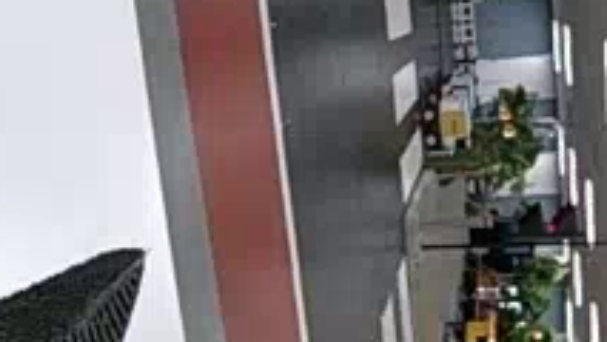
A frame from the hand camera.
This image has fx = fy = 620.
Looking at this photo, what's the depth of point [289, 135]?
approximately 11.2 ft
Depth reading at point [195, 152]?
approximately 7.7 ft
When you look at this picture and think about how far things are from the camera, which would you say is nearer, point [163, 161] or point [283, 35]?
point [163, 161]
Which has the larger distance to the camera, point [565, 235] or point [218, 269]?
point [565, 235]
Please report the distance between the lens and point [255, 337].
approximately 9.4 ft
